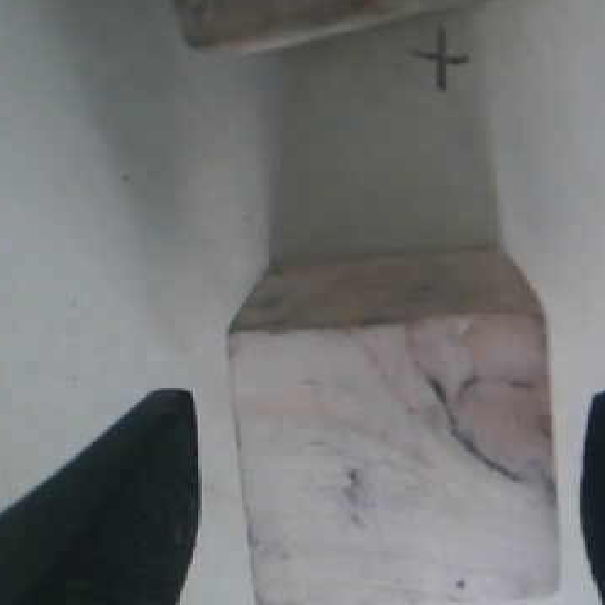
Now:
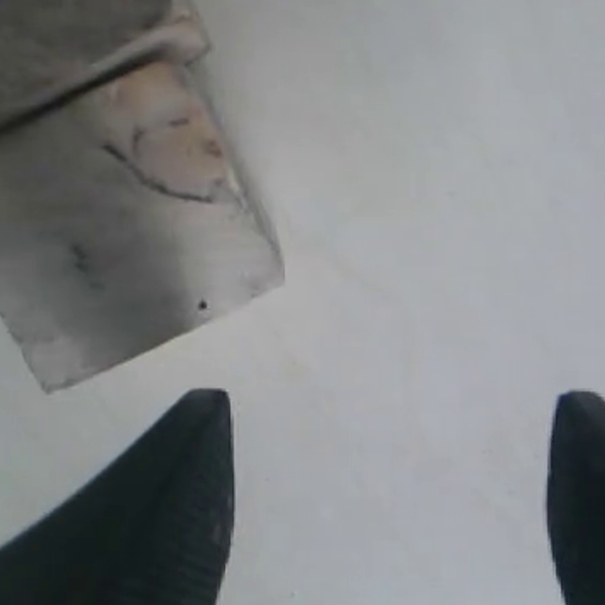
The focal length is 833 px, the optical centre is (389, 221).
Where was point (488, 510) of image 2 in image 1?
out of view
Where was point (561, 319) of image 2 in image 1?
out of view
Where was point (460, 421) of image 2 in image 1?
out of view
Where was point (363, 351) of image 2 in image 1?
out of view
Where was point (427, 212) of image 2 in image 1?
out of view
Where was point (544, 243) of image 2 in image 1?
out of view
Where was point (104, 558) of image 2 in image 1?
on the gripper
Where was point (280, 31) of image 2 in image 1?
out of view
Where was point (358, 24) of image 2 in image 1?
out of view
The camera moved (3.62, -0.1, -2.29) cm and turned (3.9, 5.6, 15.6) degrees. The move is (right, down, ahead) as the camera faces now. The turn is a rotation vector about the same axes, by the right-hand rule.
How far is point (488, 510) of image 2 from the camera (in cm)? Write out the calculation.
In image 1: out of view, so can't triangulate
Depth by eye ≈ 17.4 cm
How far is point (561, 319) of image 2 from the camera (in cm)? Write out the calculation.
In image 1: out of view, so can't triangulate
Depth by eye ≈ 17.2 cm
